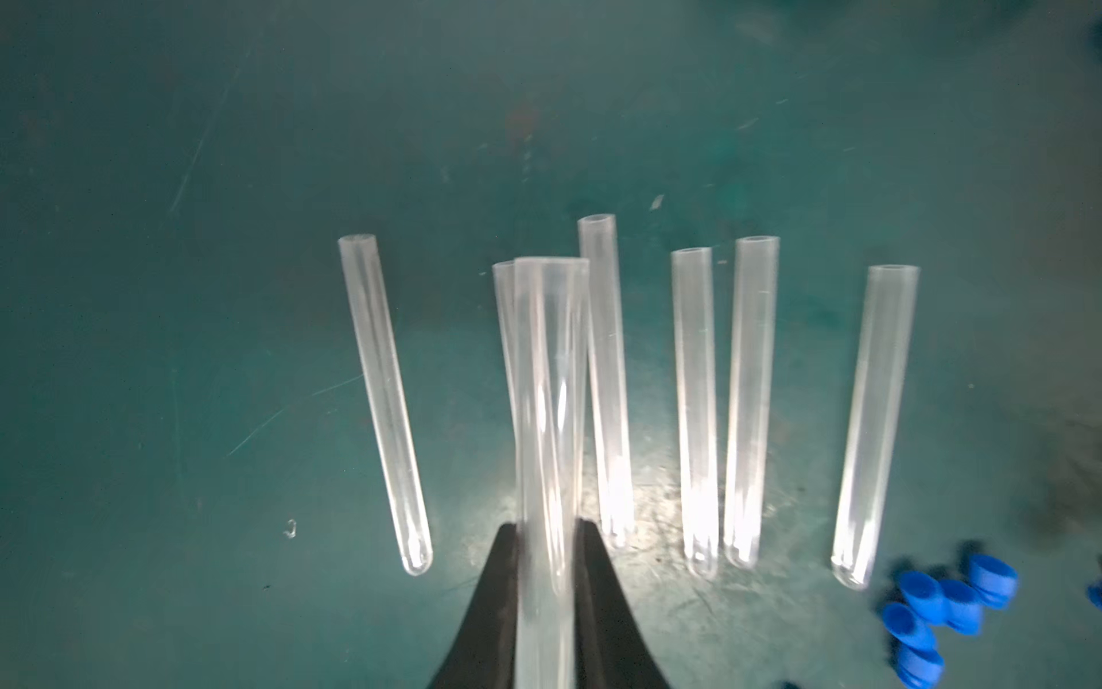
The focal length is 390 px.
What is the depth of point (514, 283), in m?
0.179
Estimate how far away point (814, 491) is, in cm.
19.2
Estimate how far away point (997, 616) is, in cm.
20.2
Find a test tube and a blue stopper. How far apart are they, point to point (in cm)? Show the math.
Test tube: pixel (893, 281), depth ≈ 18.7 cm
Blue stopper: pixel (920, 587), depth ≈ 19.2 cm
Difference across the image ≈ 14.4 cm
Depth difference = 19.2 - 18.7 = 0.5 cm
Total distance = √(difference across the image² + depth difference²) = √(14.4² + 0.5²) = 14.4 cm
